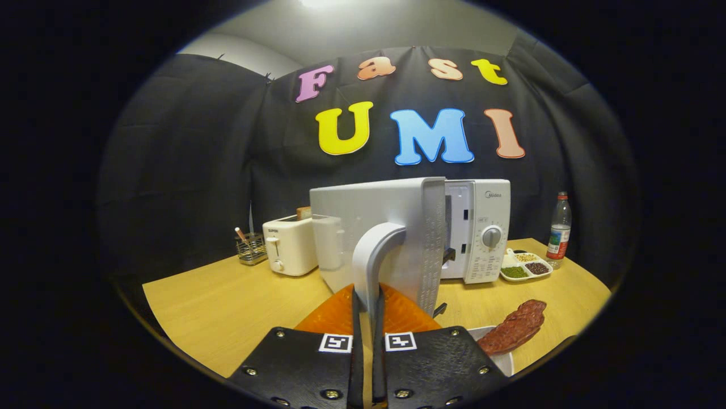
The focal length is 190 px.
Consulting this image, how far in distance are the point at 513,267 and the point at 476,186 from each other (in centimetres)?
26.2

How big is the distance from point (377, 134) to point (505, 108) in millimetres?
694

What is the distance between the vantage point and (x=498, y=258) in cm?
28.8

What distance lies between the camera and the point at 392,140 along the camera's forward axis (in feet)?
2.51

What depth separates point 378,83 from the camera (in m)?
0.76

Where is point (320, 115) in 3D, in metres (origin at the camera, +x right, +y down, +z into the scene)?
(-0.260, -0.586, 0.841)

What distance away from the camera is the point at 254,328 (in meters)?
0.21

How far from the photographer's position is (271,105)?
2.900 feet

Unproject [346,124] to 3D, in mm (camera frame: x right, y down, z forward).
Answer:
(-112, -488, 813)

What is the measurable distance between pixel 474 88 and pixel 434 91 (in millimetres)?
230

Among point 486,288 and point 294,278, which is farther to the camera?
point 294,278

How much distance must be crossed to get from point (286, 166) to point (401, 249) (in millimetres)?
938

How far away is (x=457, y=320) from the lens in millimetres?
228

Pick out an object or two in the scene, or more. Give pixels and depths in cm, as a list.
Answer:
- microwave [476, 233]: 29.3 cm

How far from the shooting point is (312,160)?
0.86 meters

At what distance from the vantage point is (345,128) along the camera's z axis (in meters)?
0.82

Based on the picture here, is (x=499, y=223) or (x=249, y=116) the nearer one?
(x=499, y=223)

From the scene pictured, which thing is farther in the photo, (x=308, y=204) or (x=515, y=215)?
(x=308, y=204)
